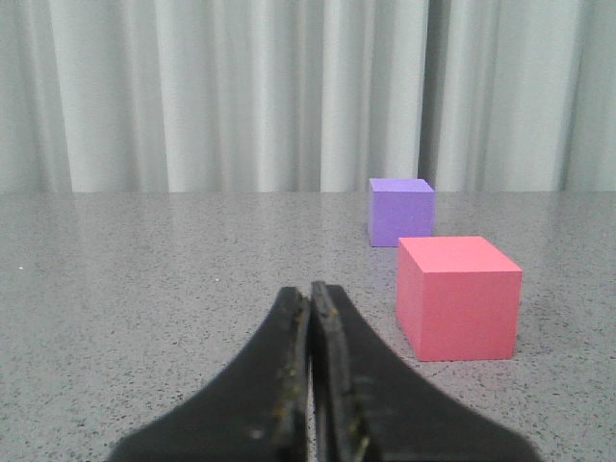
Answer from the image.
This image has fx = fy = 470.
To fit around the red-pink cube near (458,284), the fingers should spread 8.2 cm.
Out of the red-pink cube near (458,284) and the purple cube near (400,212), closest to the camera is the red-pink cube.
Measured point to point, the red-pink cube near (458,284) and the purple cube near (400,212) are 19.9 cm apart.
